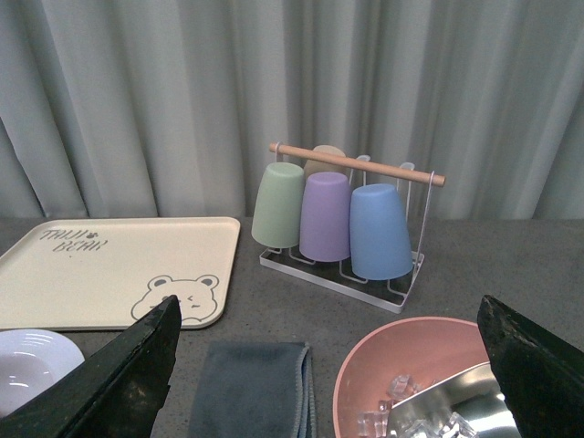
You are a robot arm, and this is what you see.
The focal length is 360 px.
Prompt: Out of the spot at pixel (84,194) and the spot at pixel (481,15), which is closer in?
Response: The spot at pixel (481,15)

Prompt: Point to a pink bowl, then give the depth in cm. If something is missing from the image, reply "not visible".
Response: (401,357), 35 cm

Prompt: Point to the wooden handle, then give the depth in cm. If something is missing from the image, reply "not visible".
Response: (356,164), 52 cm

